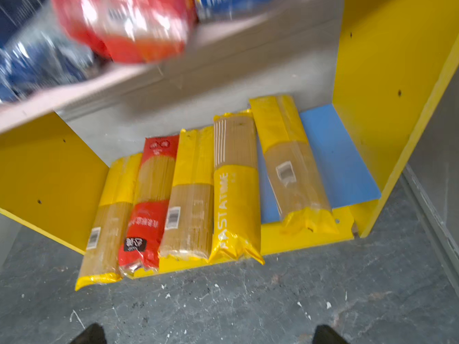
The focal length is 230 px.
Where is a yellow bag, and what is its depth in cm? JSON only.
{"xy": [236, 210], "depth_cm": 33.3}
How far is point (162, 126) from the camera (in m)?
0.622
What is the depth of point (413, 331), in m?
0.351
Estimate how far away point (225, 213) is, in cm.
33.1
